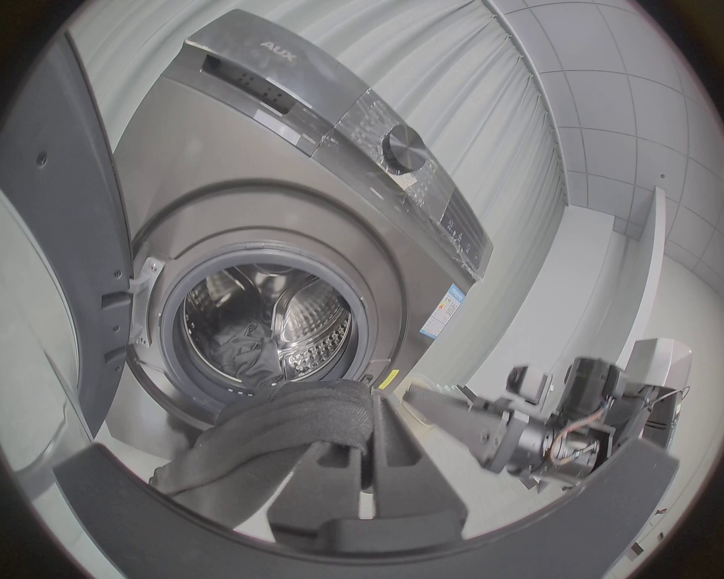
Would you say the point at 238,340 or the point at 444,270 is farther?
the point at 238,340

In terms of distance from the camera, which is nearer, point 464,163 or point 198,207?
point 198,207

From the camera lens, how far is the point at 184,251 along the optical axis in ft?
0.56

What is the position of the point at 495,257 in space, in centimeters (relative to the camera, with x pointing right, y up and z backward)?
(100.8, 23.5, -128.9)

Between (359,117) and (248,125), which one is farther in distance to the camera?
(359,117)

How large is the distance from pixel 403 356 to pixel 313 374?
19.3cm

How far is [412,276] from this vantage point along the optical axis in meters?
0.30

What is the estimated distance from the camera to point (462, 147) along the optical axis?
824 mm

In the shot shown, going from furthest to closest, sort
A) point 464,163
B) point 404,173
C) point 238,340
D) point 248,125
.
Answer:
point 464,163 > point 238,340 > point 404,173 > point 248,125

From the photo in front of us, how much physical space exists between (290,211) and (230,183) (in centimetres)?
7.1

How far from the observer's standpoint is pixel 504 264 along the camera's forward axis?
54.59 inches

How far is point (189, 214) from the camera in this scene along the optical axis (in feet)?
0.52

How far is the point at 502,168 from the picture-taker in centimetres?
98.7

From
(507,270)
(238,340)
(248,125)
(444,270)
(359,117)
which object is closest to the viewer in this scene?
(248,125)

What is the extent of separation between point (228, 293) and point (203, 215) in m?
0.37

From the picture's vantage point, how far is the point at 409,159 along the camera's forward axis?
20.4 cm

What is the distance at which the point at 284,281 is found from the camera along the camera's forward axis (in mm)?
507

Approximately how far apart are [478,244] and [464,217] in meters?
0.07

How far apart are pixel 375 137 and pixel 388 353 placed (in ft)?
1.12

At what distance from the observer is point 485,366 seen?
1.99 m

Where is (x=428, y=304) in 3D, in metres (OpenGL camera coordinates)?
(0.119, -0.028, -0.338)

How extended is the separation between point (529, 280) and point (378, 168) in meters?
2.42

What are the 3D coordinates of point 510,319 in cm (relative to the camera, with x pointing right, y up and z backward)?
(168.9, -35.5, -188.6)
